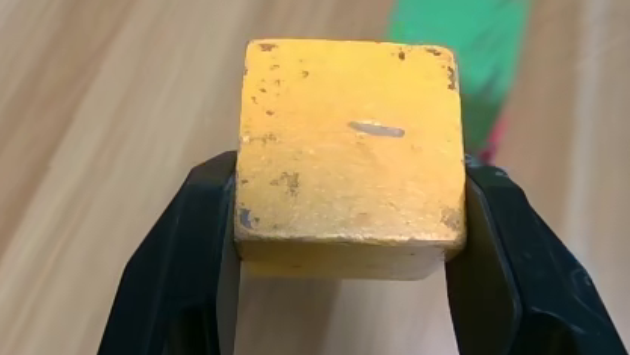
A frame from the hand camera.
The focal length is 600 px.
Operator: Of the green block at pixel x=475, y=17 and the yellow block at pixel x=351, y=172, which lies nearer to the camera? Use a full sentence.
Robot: Between the green block at pixel x=475, y=17 and the yellow block at pixel x=351, y=172, the one more in the foreground is the yellow block.
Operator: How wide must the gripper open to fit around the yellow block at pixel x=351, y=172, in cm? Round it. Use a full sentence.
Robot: The yellow block at pixel x=351, y=172 measures 4 cm across.
